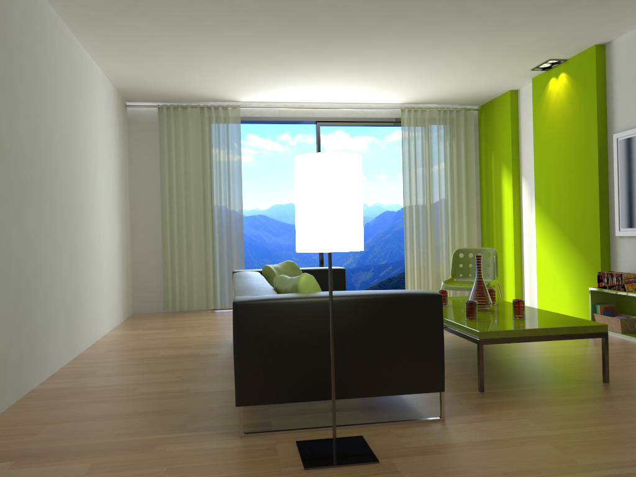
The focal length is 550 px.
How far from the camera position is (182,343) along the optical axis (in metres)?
4.86

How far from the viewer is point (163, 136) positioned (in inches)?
270

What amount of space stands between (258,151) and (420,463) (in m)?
11.6

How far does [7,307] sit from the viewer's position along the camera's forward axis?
3.09 metres

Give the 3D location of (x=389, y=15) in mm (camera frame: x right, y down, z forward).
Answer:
(561, -1756, 4344)

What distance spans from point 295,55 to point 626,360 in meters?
3.77

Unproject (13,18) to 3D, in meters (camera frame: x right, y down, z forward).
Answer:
(-1.82, -1.31, 3.29)

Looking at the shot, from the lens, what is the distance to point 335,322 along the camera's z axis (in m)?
2.57

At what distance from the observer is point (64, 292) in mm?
4150

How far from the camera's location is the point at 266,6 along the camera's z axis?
4.11 meters

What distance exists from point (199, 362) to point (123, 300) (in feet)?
8.70

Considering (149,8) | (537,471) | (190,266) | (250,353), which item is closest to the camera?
(537,471)

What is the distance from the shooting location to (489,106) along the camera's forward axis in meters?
7.26

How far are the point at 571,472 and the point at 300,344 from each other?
3.93ft

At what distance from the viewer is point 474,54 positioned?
5338 mm

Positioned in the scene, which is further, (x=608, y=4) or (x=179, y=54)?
(x=179, y=54)

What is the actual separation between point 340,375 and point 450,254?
16.9ft

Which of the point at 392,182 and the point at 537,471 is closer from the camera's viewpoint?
the point at 537,471

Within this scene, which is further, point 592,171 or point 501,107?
point 501,107

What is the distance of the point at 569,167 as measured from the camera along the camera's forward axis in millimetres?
5592

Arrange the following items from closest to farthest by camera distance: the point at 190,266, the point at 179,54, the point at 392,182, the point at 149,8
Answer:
the point at 149,8 → the point at 179,54 → the point at 190,266 → the point at 392,182

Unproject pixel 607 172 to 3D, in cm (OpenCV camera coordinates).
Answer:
(272, -61, 516)

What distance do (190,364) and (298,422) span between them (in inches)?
61.8
